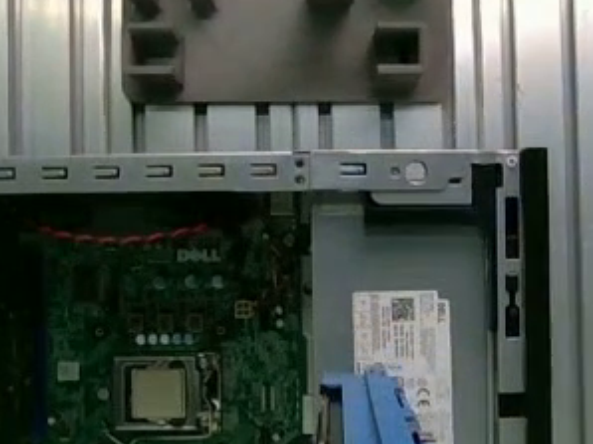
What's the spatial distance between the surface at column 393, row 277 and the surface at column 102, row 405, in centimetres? About 23.1 centimetres, straight-line.
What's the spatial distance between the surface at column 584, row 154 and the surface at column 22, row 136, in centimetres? About 36.1 centimetres, straight-line.
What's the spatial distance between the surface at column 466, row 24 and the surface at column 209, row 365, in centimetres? About 27.1 centimetres, straight-line.
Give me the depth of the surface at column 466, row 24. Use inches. Approximately 20.0 inches.
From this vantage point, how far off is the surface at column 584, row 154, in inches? That's 19.8 inches.
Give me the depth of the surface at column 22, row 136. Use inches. I'd estimate 20.1 inches.
